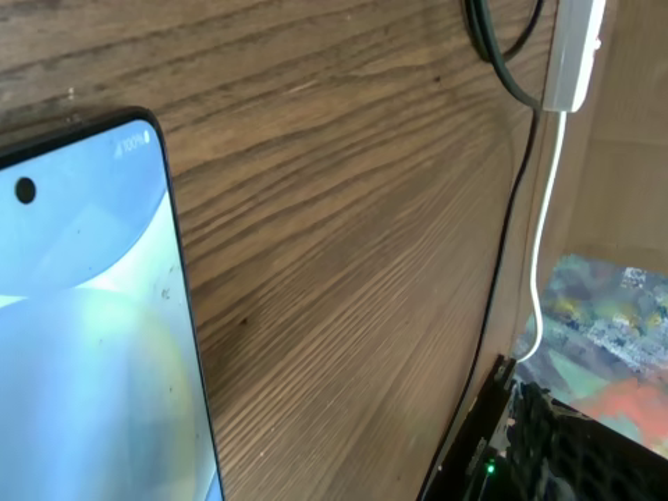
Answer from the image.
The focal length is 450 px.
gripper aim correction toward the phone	left by 0.05 m, then up by 0.01 m
